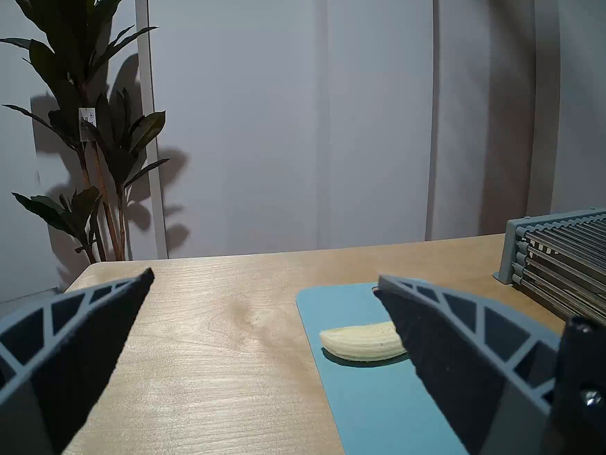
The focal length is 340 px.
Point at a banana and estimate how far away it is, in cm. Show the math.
Pixel: (362, 340)
Edge pixels: (360, 325), (365, 362)
Size in the image = sqrt((365 - 360)^2 + (362 - 325)^2) = 37 px
True size ≈ 3.4 cm
Depth = focal length * true size / size in the image = 340 * 3.4 / 37 = 31.2 cm
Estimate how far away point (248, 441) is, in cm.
23.7
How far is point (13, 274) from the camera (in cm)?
167.9
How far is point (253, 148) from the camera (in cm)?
166.7
